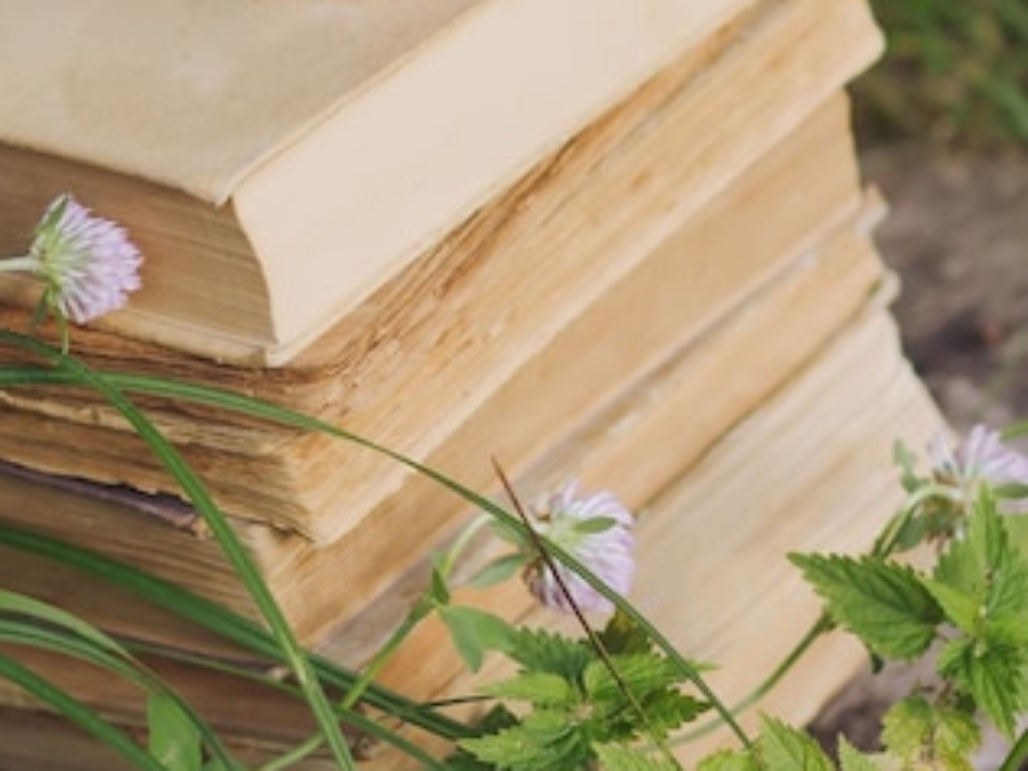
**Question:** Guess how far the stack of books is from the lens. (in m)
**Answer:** 0.771

